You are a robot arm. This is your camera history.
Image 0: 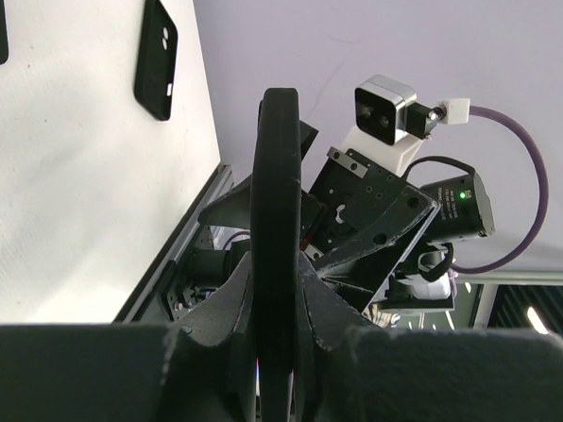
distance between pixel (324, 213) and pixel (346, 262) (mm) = 82
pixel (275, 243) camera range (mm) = 89
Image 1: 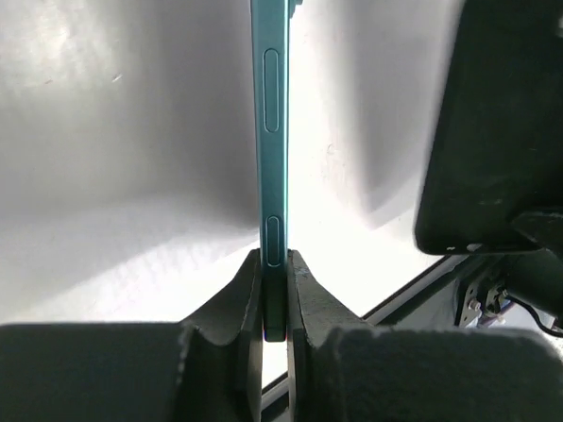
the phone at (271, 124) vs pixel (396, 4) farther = pixel (396, 4)
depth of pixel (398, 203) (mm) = 263
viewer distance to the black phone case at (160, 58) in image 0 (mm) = 508
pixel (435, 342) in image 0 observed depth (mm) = 33
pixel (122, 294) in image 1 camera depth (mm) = 153
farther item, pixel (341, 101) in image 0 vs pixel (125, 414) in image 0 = pixel (341, 101) in image 0
